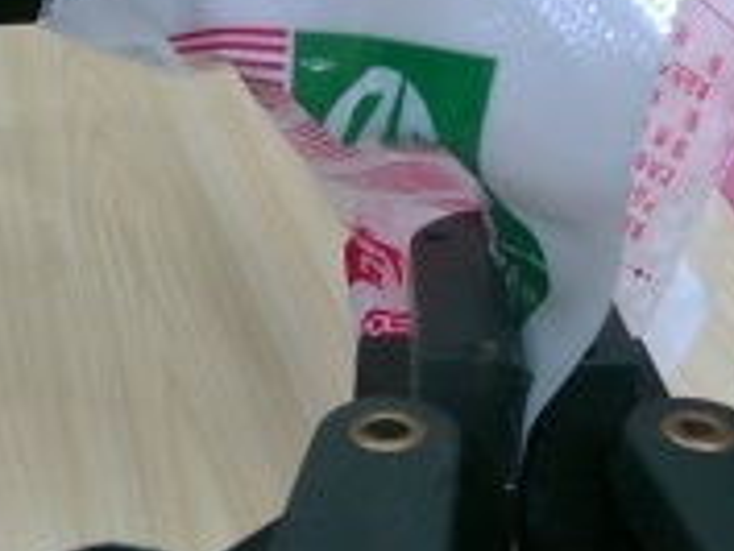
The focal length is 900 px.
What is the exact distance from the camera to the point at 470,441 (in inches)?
3.20

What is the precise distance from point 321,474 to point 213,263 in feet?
0.994

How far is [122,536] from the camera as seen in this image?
291mm

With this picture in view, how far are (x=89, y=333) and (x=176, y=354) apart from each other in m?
0.038

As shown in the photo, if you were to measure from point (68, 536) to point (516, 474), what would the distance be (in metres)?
0.245

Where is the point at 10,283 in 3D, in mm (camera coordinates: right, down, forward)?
(-143, 3, 371)

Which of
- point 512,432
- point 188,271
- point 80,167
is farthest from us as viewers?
point 80,167

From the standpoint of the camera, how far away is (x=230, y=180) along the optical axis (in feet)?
1.310

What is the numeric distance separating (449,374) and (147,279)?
0.299 m

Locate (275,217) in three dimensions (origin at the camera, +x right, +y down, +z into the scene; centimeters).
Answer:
(-3.8, -2.5, 38.0)

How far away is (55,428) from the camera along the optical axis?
321 millimetres

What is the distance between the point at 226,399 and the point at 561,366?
252mm

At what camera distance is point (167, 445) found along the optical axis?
1.022 feet

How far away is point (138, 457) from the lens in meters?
0.310

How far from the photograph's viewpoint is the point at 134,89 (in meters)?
0.452

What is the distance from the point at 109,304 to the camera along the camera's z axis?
358 mm

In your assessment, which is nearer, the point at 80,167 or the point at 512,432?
the point at 512,432

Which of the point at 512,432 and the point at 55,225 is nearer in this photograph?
the point at 512,432

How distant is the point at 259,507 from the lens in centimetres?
29.3

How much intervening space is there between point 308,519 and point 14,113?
43.1 cm

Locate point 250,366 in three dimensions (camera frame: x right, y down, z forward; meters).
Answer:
(-0.041, 0.033, 0.329)

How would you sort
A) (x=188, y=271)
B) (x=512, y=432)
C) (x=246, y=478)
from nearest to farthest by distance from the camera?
(x=512, y=432) < (x=246, y=478) < (x=188, y=271)
